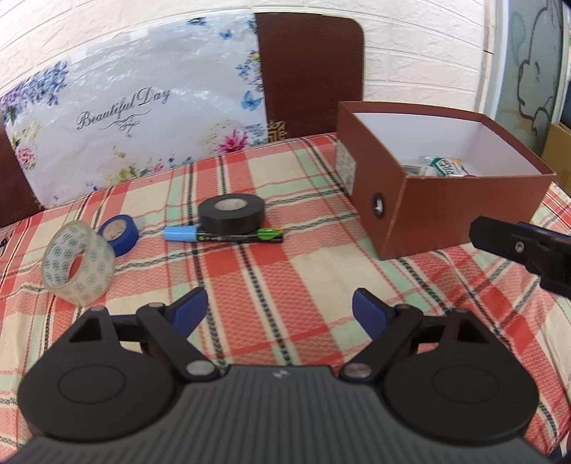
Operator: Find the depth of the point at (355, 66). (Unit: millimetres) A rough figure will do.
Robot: About 416mm.
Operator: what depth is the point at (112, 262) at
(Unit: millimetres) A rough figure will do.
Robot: About 246mm.
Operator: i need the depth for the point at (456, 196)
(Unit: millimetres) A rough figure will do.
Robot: About 197mm.
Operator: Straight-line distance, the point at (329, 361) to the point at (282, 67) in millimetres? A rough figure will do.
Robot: About 421mm.
